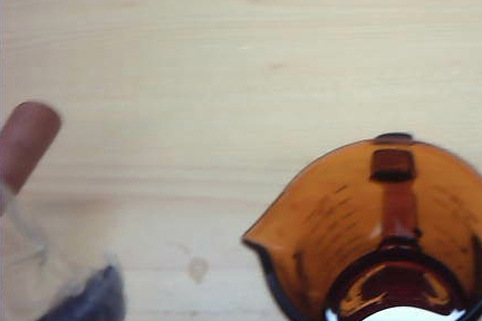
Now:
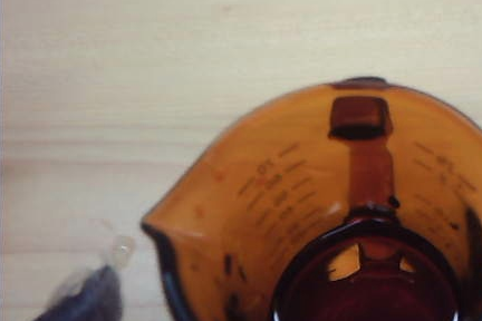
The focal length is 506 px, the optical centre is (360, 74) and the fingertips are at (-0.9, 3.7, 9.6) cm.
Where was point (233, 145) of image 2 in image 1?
[304, 184]
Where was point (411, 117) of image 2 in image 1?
[431, 166]
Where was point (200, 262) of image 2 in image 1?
[283, 267]
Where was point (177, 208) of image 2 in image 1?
[266, 229]
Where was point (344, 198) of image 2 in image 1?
[379, 228]
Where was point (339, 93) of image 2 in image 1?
[377, 147]
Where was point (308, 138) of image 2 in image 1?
[354, 181]
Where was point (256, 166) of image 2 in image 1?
[318, 201]
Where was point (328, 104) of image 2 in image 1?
[369, 155]
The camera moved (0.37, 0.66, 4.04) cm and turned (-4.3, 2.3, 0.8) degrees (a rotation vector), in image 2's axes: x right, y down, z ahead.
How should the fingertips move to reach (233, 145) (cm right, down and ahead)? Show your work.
Same point in image 1: (304, 184)
Lens distortion: small
Corrected for the turn = (304, 184) rotated by (4.3, -2.3, -0.8) degrees = (285, 146)
Disparity in x = 285 − 233 = 52 px
Pixels from centre = 285 − 360 = -75 px
Depth = (focal length × move right − pixels from centre × move ahead) / disparity = (506 × 0.37 − (-75) × 4.04) / 52 = (187.22 − (-303)) / 52 = 490.22 / 52 = 9.4 cm
Right of the camera = (x − centre x) × depth / focal length = (233 − 360) × 9.4 / 506 = -2.4 cm
Down from the camera = (y − centre y) × depth / focal length = (145 − 74) × 9.4 / 506 = 1.3 cm
From the fingertips = (right, down, depth) − fingertips = (-2.4, 1.3, 9.4) − (-0.9, 3.7, 9.6) = (-1.5, -2.4, -0.2) cm
Between the fingers? no
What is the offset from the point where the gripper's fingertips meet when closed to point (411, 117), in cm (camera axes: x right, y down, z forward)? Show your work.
Same point in image 1: (431, 166)
Lens distortion: small
Corrected for the turn = (431, 166) rotated by (4.3, -2.3, -0.8) degrees = (411, 126)
Disparity in y = 126 − 117 = 9 px, too small to triangulate
Estimated depth ≈ 10.5 cm
Right of the camera = (x − centre x) × depth / focal length = (411 − 360) × 10.5 / 506 = 1.1 cm
Down from the camera = (y − centre y) × depth / focal length = (117 − 74) × 10.5 / 506 = 0.9 cm
From the fingertips = (right, down, depth) − fingertips = (1.1, 0.9, 10.5) − (-0.9, 3.7, 9.6) = (2.0, -2.8, 0.9) cm
Between the fingers? no
